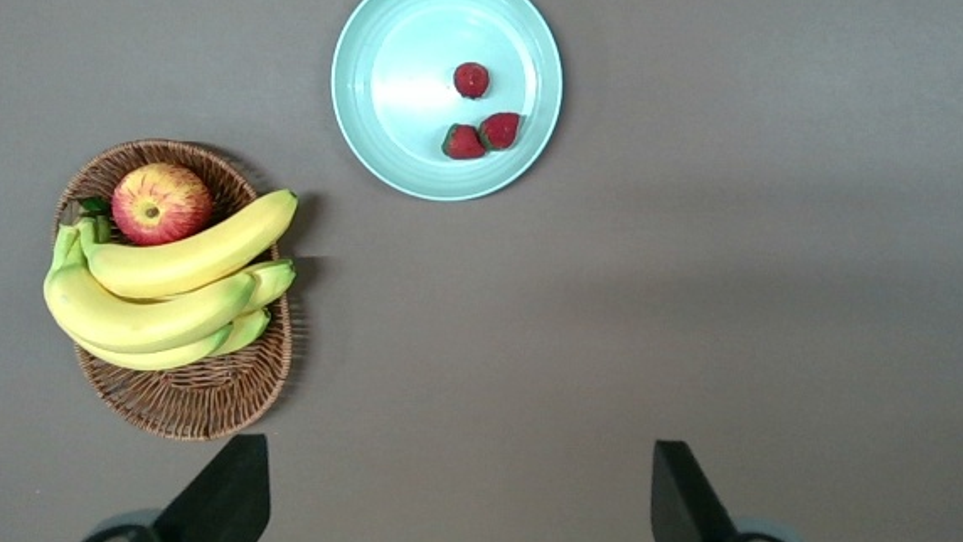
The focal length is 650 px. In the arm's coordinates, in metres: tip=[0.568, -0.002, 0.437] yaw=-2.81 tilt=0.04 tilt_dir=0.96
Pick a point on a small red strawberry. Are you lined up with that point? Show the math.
Small red strawberry: pixel (500, 128)
Spot straight below the gripper: (506, 245)
Error right in the picture ≈ -0.003 m
Error up in the picture ≈ 0.105 m
Picture right, in the arm's axes = (cos(yaw), sin(yaw)) = (cos(-2.81), sin(-2.81)) = (-0.946, -0.326)
Picture up, in the arm's axes = (-sin(yaw), cos(yaw)) = (0.326, -0.946)
Move = error right × picture right + error up × picture up = -0.003 × (-0.946, -0.326) + 0.105 × (0.326, -0.946) = (0.037, -0.098) m
New position = tip + move = (0.568, -0.002) + (0.037, -0.098) = (0.605, -0.100) m
Distance to move = √(0.037² + (-0.098)²) = 0.105 m
Lined up (within 0.02 m)? 0.105 ≥ 0.02, so no
